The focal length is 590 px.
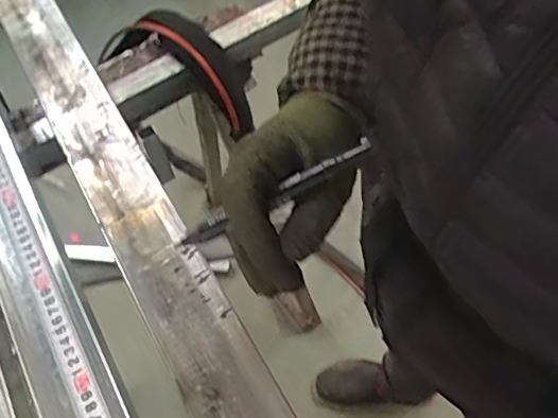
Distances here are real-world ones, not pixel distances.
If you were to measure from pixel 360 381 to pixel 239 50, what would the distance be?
2.524ft

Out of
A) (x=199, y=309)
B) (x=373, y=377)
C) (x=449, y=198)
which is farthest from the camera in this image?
(x=373, y=377)

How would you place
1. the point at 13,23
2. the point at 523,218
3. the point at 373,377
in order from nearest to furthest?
the point at 523,218
the point at 13,23
the point at 373,377

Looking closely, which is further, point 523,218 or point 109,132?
point 109,132

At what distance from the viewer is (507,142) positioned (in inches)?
10.13

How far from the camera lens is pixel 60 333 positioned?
1.556 feet

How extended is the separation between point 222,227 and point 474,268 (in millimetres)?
161

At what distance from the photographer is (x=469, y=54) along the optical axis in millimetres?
269

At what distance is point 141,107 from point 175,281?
365mm

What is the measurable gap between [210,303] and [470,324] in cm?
23.0

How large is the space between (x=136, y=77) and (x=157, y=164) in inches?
9.18

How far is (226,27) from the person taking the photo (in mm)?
862

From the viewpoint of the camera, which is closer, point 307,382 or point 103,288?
point 103,288

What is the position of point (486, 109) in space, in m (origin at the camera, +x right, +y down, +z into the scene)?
(0.092, -0.044, 0.263)

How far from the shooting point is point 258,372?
0.522 metres

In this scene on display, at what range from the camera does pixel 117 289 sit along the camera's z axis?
45.61 inches

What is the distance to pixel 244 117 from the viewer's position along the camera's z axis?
889 millimetres

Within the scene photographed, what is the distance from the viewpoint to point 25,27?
2.576 feet

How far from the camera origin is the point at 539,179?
24.8 centimetres

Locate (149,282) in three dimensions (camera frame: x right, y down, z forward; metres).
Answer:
(-0.124, 0.070, 0.568)

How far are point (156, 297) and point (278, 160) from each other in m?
0.246

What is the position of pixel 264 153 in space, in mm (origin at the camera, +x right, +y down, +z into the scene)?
(-9, -35, 377)
